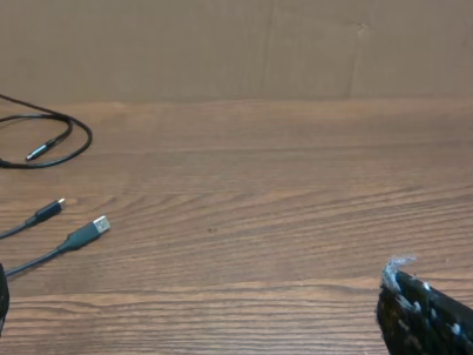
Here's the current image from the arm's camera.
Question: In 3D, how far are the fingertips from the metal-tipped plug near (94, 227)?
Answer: 0.265 m

